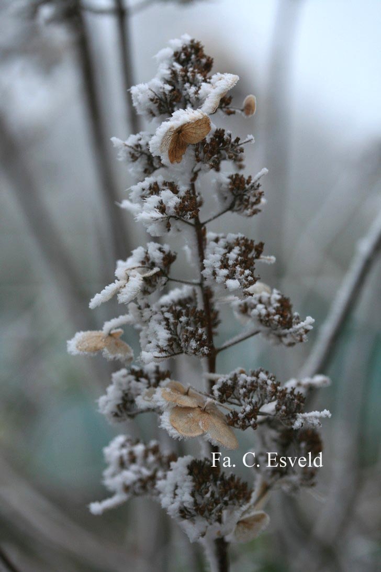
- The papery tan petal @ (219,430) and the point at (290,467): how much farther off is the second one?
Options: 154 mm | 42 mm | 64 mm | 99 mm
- 42 mm
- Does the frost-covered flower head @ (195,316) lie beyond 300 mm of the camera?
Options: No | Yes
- No
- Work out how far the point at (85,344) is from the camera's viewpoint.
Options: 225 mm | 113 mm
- 225 mm
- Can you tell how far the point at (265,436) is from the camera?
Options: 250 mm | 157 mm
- 250 mm
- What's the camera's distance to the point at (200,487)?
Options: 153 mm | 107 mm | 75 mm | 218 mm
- 218 mm
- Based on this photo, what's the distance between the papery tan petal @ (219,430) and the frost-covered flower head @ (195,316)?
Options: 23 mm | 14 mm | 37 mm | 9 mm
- 37 mm
